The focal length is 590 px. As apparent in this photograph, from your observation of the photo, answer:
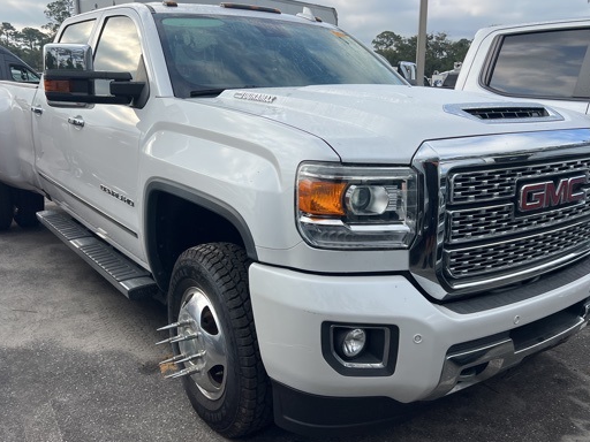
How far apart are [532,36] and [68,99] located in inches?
144

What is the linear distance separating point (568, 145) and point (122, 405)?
7.68 ft

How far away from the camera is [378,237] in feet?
6.58

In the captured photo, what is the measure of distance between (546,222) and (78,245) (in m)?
2.94

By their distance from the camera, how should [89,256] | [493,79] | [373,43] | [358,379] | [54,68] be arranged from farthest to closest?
[373,43]
[493,79]
[89,256]
[54,68]
[358,379]

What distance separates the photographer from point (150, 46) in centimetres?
317

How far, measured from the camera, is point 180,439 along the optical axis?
260 cm

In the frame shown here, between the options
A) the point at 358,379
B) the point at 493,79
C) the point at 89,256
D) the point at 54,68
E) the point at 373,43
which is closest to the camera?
the point at 358,379

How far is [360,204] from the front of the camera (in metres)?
2.02

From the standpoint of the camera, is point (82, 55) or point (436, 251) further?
point (82, 55)

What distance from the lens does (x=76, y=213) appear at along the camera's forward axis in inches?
168

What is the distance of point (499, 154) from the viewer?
6.92 feet

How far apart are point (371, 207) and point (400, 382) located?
610 millimetres

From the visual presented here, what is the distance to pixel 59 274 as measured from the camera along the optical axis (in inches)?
188

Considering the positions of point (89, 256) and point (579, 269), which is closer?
point (579, 269)

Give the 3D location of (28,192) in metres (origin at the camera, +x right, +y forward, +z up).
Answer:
(-2.69, 5.96, 0.29)

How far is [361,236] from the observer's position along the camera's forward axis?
2000 mm

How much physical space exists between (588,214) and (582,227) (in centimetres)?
6

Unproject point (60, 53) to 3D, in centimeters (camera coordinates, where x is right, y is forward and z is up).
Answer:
(-123, 309, 88)

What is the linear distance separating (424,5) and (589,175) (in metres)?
11.0

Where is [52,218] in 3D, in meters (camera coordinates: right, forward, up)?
(-1.94, 4.72, 0.02)

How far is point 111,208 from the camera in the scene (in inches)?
137

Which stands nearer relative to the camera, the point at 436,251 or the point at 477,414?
the point at 436,251
